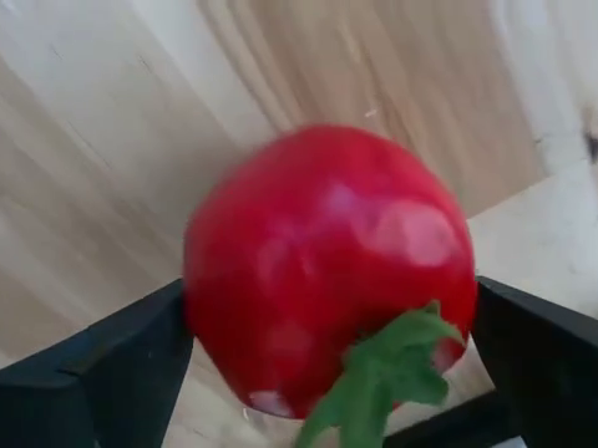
How far should the hand move laterally to line up with the red toy tomato at (327, 238)? Use cm.
=> left: 0.5
Camera-to-red toy tomato at (327, 238) range? Use cm. Just the number.
=> 7.8
What is the vertical displacement of the red toy tomato at (327, 238) from the gripper axis in the end effector's frame? Use cm.
=> up: 2.6
